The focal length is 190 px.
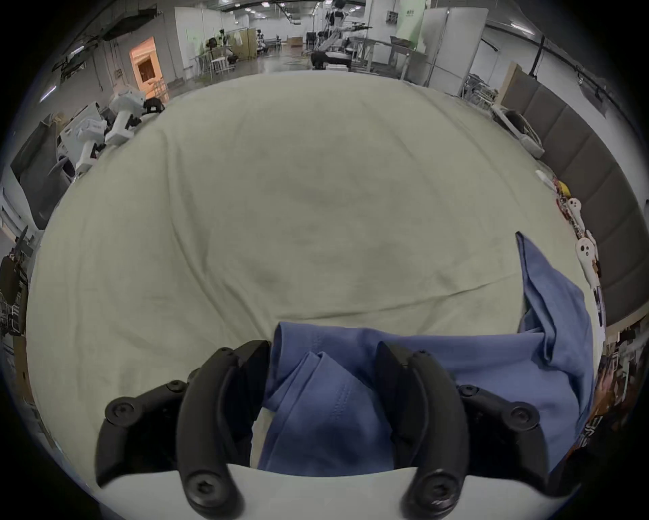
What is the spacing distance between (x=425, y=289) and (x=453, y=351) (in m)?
0.049

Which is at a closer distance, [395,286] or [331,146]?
[395,286]

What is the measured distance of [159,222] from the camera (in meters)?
0.132

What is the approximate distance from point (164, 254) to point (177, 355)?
7.9 centimetres

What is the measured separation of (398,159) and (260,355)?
0.219 m

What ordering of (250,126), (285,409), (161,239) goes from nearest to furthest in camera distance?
1. (285,409)
2. (161,239)
3. (250,126)

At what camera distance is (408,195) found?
15.9 centimetres

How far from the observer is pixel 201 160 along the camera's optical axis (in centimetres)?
17.2

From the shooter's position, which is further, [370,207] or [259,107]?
[259,107]

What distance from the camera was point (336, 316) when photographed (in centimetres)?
10.9

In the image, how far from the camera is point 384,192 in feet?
0.516

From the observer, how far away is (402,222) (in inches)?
5.66

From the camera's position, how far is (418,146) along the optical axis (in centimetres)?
20.7

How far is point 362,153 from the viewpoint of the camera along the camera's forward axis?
7.24 inches

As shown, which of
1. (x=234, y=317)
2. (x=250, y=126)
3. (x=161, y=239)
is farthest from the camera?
(x=250, y=126)

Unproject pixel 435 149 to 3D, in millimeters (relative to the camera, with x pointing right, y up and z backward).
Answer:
(156, 156, -210)

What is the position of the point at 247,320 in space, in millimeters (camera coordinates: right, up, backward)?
(-45, -35, -103)

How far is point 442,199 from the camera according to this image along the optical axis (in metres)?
0.162

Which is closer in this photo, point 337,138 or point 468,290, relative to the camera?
point 468,290

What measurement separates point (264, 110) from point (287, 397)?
35.5cm

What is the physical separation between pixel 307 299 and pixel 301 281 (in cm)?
1.2

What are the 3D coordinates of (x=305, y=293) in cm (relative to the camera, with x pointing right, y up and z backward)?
(-1.2, -1.9, -11.4)
